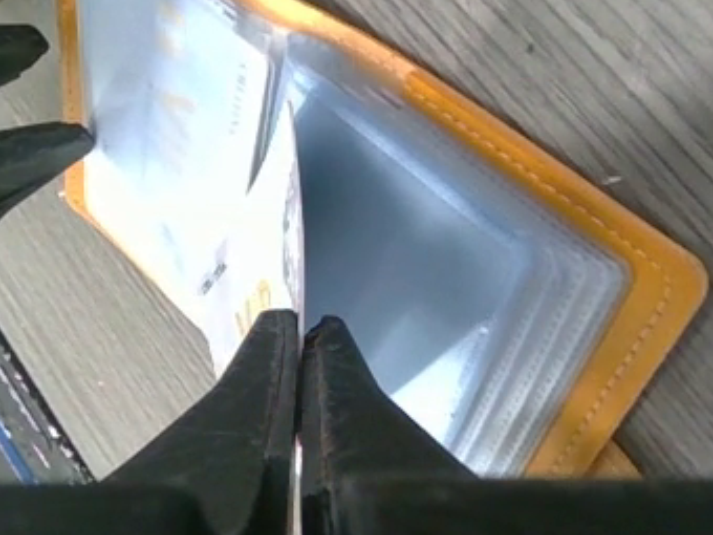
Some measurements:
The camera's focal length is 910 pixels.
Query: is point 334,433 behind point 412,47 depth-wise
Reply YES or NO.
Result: NO.
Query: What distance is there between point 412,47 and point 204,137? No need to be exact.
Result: roughly 2 inches
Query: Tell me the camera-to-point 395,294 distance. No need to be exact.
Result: 6 inches.
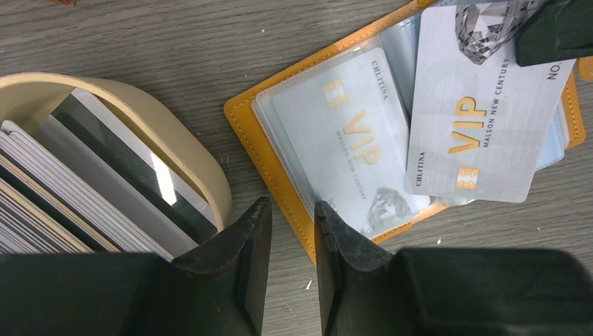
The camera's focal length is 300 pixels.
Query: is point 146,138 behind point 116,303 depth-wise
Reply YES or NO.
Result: YES.
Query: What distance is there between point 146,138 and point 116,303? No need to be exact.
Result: roughly 4 inches
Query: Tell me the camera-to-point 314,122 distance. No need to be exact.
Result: 5 inches.
